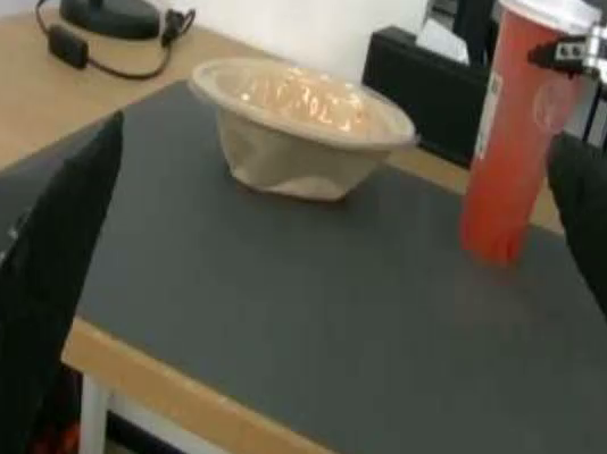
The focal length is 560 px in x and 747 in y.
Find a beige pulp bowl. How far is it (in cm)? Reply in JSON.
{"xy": [304, 134], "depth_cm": 45.2}
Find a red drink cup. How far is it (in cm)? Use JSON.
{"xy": [527, 100], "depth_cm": 47.3}
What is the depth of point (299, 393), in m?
0.333
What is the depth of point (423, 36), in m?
0.786
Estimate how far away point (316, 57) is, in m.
0.945
